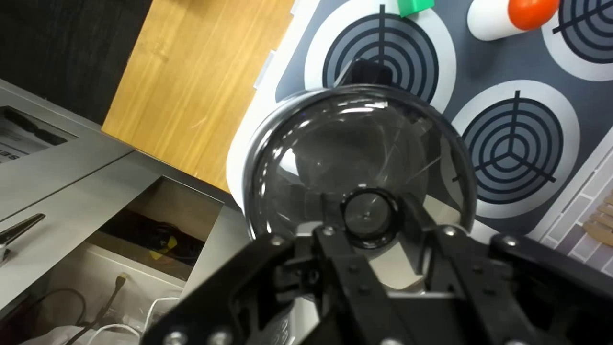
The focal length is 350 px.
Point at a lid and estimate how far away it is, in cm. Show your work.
Position in the image: (360, 146)
Edge pixels: (246, 166), (471, 166)
Span in the image = 471 − 246 = 225 px
True span ≈ 11.4 cm
Depth = focal length × true span / span in the image = 350 × 11.4 / 225 = 17.7 cm
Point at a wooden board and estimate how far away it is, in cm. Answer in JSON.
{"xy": [207, 40], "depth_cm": 75.8}
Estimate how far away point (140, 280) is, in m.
0.69
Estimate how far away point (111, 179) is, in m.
0.85
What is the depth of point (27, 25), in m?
1.09
